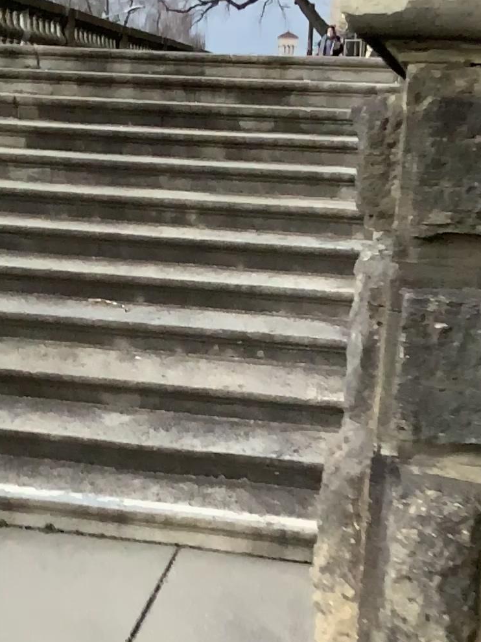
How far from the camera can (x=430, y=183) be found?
2.27m

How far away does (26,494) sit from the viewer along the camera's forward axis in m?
3.75

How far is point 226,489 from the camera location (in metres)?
3.78

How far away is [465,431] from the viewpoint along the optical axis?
233 centimetres

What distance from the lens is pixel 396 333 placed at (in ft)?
7.91

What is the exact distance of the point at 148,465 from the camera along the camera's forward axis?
395 centimetres

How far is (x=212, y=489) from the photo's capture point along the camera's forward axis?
12.4ft

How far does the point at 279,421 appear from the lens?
13.4 ft
